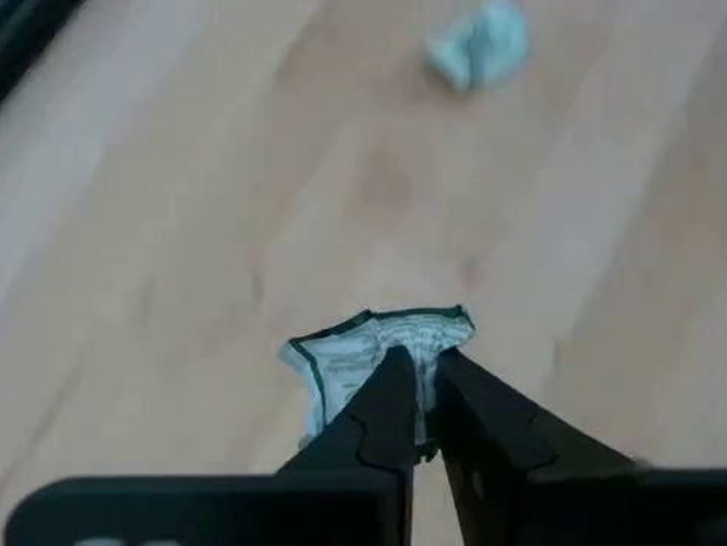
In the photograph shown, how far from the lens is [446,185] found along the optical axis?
234 mm

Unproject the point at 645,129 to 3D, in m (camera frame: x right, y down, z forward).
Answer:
(0.138, -0.070, 0.236)

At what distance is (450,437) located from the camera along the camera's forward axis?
0.089 m

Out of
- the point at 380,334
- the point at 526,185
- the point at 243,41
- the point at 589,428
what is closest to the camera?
the point at 380,334

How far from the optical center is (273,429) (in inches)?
8.49

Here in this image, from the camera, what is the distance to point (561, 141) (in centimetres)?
23.6

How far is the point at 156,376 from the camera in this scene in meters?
0.223

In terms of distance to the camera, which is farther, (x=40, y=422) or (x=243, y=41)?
(x=243, y=41)

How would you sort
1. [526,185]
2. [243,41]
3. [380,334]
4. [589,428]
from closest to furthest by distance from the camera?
[380,334] → [589,428] → [526,185] → [243,41]

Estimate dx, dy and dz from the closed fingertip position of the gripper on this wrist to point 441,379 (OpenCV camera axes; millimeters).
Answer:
(2, 0, -16)

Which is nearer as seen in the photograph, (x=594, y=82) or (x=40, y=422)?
(x=40, y=422)

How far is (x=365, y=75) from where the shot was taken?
0.248 meters

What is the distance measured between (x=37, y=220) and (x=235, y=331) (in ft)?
0.376

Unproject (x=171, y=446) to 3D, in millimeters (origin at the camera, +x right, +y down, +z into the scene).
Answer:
(-84, 77, 216)

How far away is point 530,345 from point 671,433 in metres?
0.070

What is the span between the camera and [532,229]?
8.98 inches

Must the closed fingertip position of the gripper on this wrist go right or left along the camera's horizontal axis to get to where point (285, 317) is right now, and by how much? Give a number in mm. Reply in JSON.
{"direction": "left", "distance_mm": 48}

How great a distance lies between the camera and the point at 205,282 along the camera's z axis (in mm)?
230

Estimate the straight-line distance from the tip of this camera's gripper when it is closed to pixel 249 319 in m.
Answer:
0.133

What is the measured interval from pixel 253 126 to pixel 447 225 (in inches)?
4.23

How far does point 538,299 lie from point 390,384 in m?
0.156

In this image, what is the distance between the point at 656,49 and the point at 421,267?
0.165 meters

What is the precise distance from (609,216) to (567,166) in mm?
31

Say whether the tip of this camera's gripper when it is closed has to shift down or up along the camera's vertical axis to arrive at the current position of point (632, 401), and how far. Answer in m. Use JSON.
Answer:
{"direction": "down", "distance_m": 0.036}

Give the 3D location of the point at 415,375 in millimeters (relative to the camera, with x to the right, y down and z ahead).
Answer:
(10, 19, 92)

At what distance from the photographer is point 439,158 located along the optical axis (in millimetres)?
237

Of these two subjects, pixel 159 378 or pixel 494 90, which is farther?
pixel 494 90
